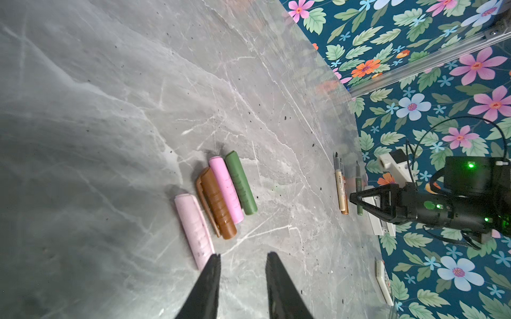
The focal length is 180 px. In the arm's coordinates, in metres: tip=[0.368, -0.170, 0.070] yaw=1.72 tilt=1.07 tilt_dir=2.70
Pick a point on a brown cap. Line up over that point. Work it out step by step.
Brown cap: pixel (206, 184)
Where the gripper would land: (195, 257)
Gap right in the picture ≈ 0.004 m
Gap up in the picture ≈ 0.049 m
Picture right, in the arm's axes = (cos(yaw), sin(yaw)) = (cos(1.72), sin(1.72)) = (-0.149, 0.989)
Picture up, in the arm's axes = (-sin(yaw), cos(yaw)) = (-0.989, -0.149)
Move = gap right * picture right + gap up * picture up = 0.004 * (-0.149, 0.989) + 0.049 * (-0.989, -0.149) = (-0.049, -0.003) m
Goal = tip + move = (0.368, -0.170) + (-0.049, -0.003) = (0.319, -0.173) m
Length of the move = sqrt((-0.049)^2 + (-0.003)^2) = 0.049 m
Lined up before the move (within 0.02 m)? 0.049 >= 0.02, so no
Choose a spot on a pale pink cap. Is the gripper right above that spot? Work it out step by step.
Pale pink cap: pixel (217, 164)
Where the gripper would land: (195, 257)
Gap right in the picture ≈ 0.012 m
Gap up in the picture ≈ 0.066 m
Picture right, in the arm's axes = (cos(yaw), sin(yaw)) = (cos(1.72), sin(1.72)) = (-0.149, 0.989)
Picture up, in the arm's axes = (-sin(yaw), cos(yaw)) = (-0.989, -0.149)
Move = gap right * picture right + gap up * picture up = 0.012 * (-0.149, 0.989) + 0.066 * (-0.989, -0.149) = (-0.067, 0.002) m
Goal = tip + move = (0.368, -0.170) + (-0.067, 0.002) = (0.301, -0.168) m
Length of the move = sqrt((-0.067)^2 + 0.002^2) = 0.067 m
Lined up (within 0.02 m)? 0.067 >= 0.02, so no
